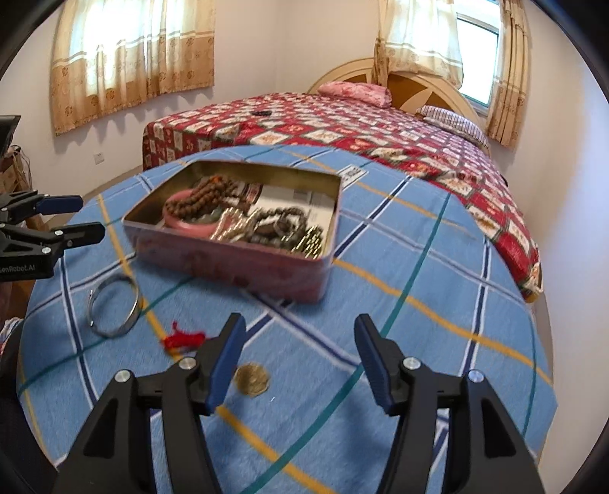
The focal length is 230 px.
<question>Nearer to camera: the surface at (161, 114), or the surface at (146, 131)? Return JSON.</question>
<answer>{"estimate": "surface at (146, 131)"}</answer>
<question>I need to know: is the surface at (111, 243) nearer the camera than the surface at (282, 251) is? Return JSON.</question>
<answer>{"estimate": false}</answer>
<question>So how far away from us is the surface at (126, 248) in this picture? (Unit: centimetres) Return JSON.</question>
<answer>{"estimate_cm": 20.8}</answer>
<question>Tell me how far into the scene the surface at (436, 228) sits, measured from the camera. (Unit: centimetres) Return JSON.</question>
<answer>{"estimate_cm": 25.6}</answer>
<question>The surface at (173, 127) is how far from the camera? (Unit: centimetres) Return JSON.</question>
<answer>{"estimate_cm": 71.8}</answer>
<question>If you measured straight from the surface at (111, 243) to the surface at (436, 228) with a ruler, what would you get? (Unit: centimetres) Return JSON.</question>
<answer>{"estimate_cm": 39.3}</answer>
